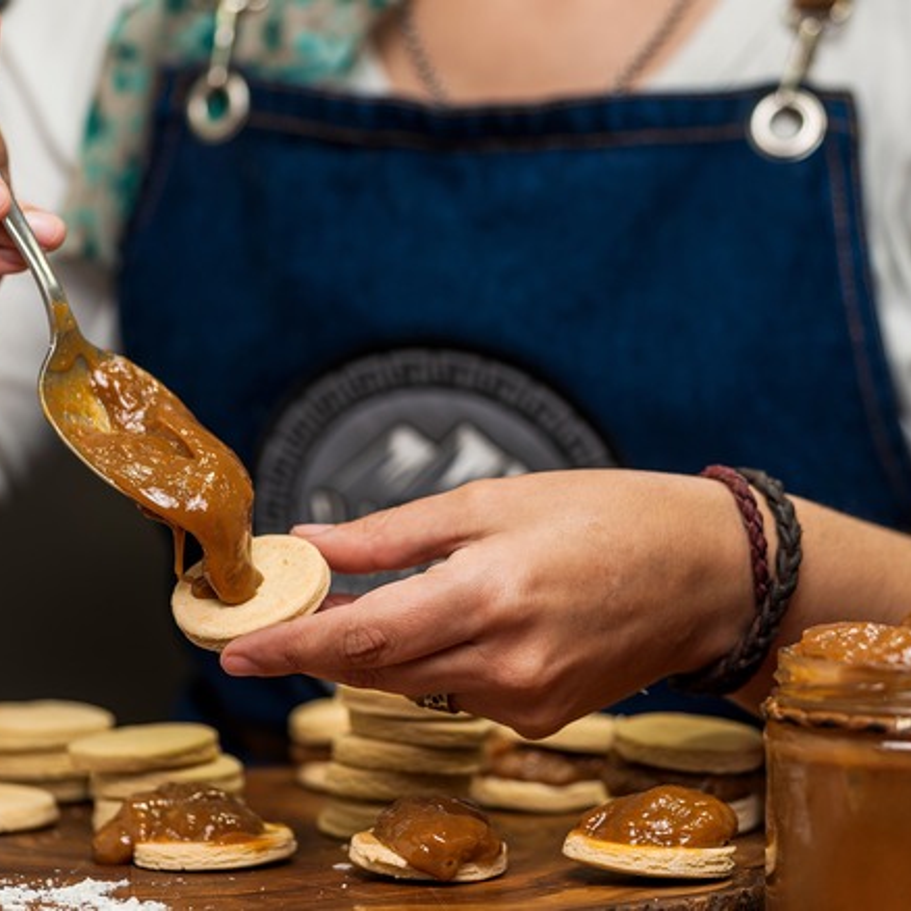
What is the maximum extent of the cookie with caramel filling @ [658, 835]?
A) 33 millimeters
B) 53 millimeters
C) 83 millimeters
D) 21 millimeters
B
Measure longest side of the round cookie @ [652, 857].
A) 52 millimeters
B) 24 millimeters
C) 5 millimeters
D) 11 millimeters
A
